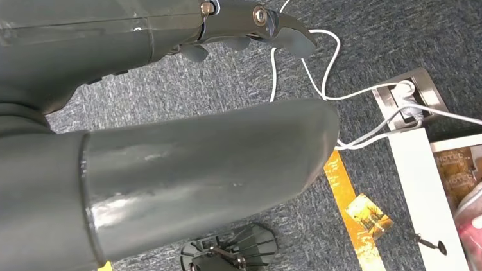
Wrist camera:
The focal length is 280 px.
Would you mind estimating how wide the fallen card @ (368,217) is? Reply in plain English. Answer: Just about 2.0 inches.
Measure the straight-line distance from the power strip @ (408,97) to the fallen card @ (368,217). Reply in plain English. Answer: My estimate is 10.3 inches.
